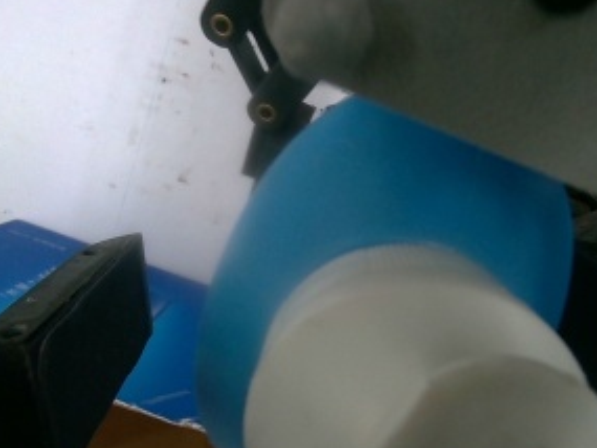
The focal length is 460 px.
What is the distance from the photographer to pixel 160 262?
380mm

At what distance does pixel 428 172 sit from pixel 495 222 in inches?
0.67

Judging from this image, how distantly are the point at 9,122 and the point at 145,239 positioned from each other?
0.460ft

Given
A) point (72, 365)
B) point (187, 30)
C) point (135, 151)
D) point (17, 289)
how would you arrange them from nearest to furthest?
1. point (72, 365)
2. point (17, 289)
3. point (187, 30)
4. point (135, 151)

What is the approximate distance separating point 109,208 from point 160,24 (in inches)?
5.88

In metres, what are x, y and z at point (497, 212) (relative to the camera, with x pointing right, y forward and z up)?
(0.040, 0.090, 0.002)

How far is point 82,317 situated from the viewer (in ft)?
0.245

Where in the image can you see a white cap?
(401, 371)

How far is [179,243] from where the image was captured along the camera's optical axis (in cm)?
37.6

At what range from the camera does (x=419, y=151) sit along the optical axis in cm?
8.9

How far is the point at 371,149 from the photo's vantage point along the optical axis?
9.0 centimetres

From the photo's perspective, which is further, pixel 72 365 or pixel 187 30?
pixel 187 30

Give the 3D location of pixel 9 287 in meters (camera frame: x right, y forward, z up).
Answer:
(-0.178, 0.279, -0.039)

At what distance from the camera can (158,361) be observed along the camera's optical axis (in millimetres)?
265

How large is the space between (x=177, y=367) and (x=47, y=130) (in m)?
0.224

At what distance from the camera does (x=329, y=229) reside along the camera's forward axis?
0.088m

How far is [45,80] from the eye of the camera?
350 millimetres
